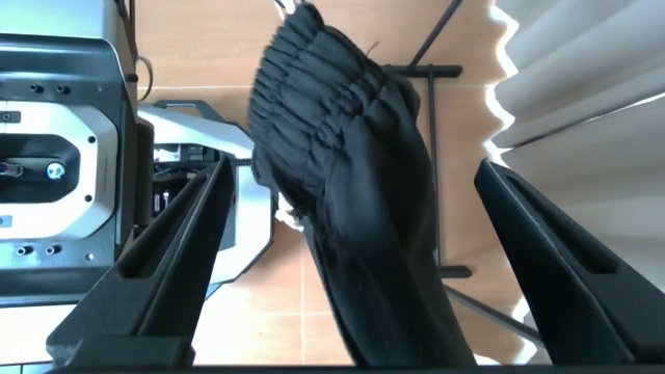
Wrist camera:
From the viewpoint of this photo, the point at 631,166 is 31.2 in away.
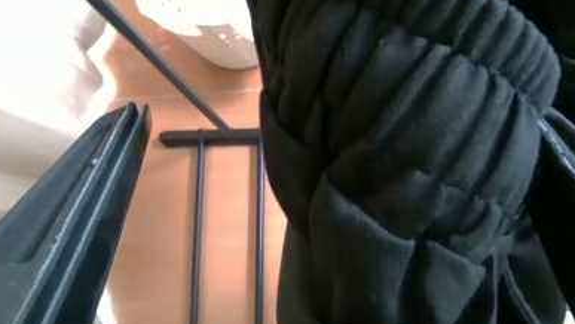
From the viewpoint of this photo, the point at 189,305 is 49.8 in away.
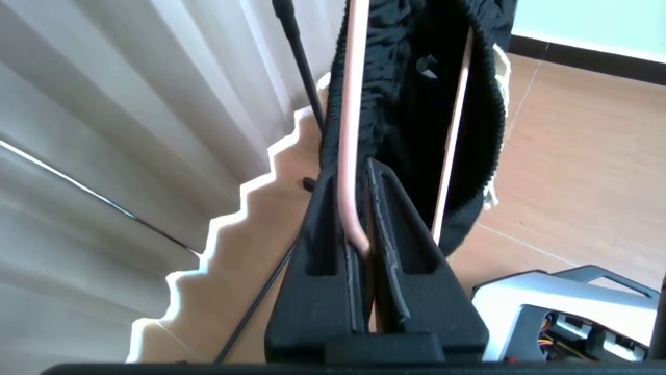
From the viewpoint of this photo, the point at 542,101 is 52.8 in away.
